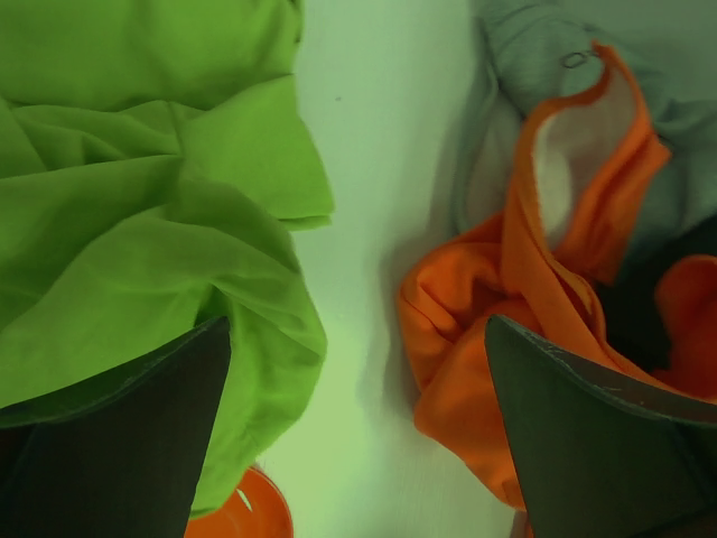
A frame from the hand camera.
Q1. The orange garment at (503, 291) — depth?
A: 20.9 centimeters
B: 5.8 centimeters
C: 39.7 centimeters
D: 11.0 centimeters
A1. C

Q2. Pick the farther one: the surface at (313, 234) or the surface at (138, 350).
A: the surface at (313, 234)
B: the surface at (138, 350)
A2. A

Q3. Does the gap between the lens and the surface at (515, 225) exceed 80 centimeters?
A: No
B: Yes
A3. A

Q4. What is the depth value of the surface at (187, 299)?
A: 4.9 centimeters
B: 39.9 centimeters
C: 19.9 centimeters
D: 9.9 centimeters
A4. C

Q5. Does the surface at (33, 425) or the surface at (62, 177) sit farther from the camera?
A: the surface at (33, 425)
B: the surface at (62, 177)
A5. B

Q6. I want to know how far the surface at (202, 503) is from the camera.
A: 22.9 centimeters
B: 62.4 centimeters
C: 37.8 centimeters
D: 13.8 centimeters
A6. A

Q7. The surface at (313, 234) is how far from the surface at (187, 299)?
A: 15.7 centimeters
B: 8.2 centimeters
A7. A

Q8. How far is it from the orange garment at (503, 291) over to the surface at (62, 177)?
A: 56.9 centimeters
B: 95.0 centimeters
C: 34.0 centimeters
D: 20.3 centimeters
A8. C

